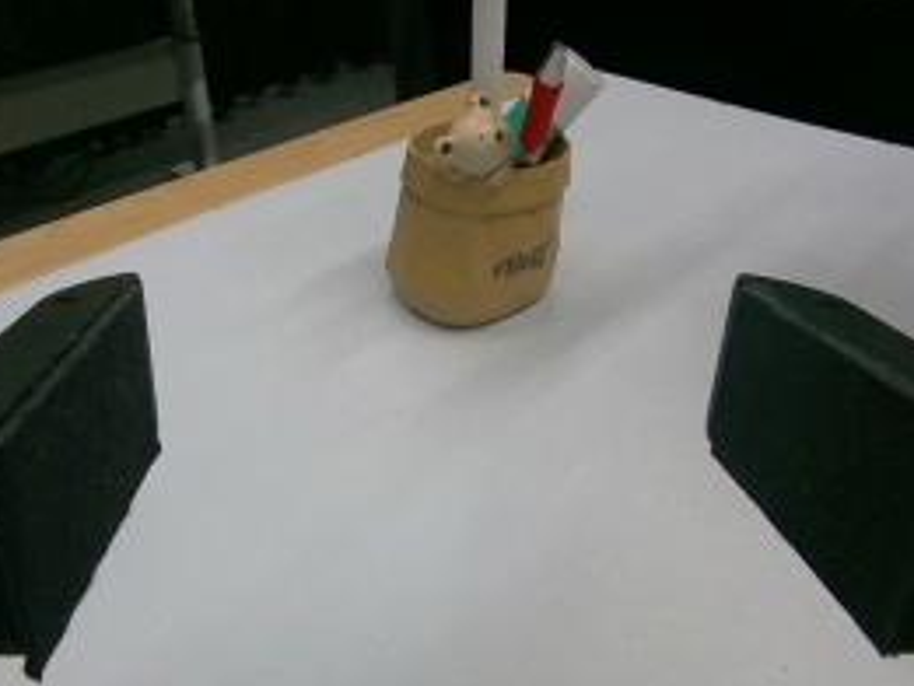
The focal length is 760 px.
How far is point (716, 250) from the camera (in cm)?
42.2
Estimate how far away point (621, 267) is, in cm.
40.8
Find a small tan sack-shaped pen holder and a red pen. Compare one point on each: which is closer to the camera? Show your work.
Small tan sack-shaped pen holder: at (471, 250), depth ≈ 33.9 cm
Red pen: at (555, 64), depth ≈ 27.7 cm
Depths: 27.7 < 33.9
Answer: red pen
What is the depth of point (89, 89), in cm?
172.8
